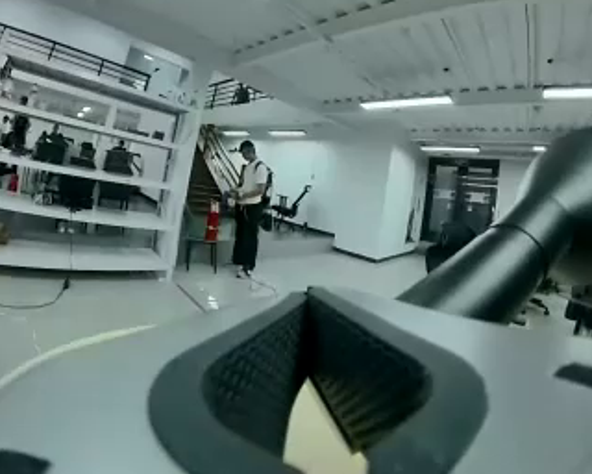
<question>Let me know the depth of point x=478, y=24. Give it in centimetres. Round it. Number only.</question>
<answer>170</answer>
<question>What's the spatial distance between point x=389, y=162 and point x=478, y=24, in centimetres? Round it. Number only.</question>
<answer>315</answer>
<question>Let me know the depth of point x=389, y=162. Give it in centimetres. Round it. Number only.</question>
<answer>482</answer>
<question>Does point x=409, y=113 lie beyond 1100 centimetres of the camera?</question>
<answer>No</answer>
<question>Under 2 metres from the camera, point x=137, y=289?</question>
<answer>No</answer>
